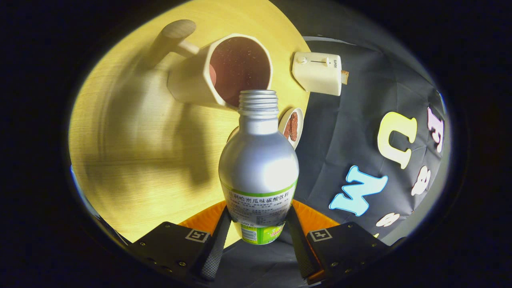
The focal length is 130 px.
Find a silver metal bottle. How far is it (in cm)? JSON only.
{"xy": [259, 160], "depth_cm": 7.8}
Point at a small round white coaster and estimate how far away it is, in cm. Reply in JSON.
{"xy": [300, 121], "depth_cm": 51.8}
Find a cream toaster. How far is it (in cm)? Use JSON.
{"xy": [318, 73], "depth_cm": 31.1}
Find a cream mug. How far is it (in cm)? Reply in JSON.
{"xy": [192, 82], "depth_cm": 8.2}
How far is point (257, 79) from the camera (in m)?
0.13
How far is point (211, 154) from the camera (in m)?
0.22
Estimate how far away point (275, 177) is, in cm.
8.0
